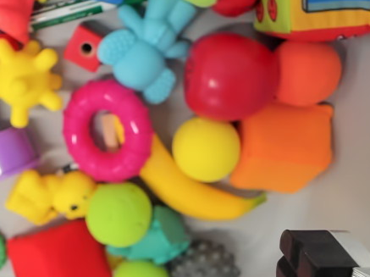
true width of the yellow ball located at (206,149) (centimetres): 6
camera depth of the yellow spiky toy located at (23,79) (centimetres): 35
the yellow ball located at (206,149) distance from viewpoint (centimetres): 38
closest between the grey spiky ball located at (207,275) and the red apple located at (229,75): red apple
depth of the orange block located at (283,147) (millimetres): 388
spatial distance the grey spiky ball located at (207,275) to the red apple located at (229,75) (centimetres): 20
